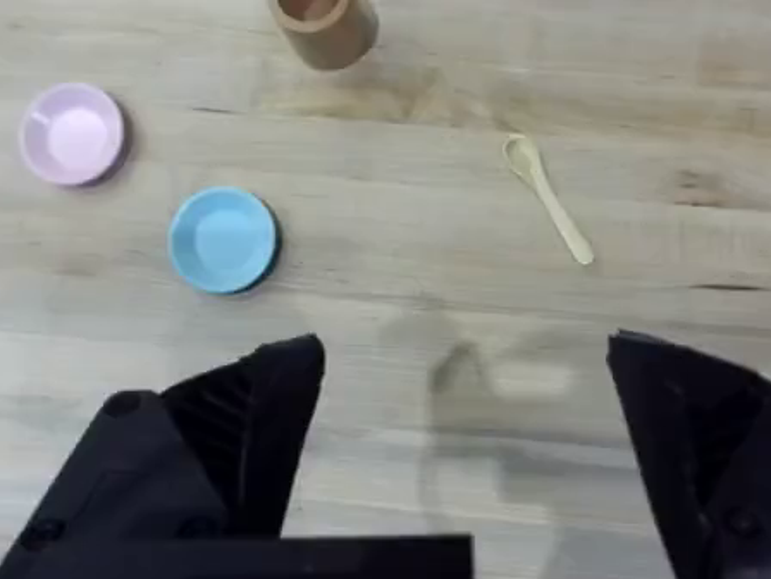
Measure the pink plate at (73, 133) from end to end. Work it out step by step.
Real size ≈ 7.9 cm
Edges: (51, 181), (98, 87)
Size in the image = sqrt((98 - 51)^2 + (181 - 87)^2) = 105 px
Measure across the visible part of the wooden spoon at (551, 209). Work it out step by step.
Real size ≈ 10.9 cm
Edges: (511, 135), (581, 264)
Size in the image = sqrt((581 - 511)^2 + (264 - 135)^2) = 147 px
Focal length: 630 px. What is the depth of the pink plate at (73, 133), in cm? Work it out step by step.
Distance from the camera = focal length * real size / size in the image = 630 * 7.9 / 105 = 47.4 cm
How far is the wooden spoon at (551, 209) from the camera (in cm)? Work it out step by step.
Distance from the camera = focal length * real size / size in the image = 630 * 10.9 / 147 = 46.7 cm
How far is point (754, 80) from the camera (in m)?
0.470
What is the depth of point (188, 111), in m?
0.483
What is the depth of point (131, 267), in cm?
47.2
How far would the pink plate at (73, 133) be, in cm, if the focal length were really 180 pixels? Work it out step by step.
Distance from the camera = focal length * real size / size in the image = 180 * 7.9 / 105 = 13.5 cm
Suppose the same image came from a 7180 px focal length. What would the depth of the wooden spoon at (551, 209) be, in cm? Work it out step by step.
Distance from the camera = focal length * real size / size in the image = 7180 * 10.9 / 147 = 532.4 cm
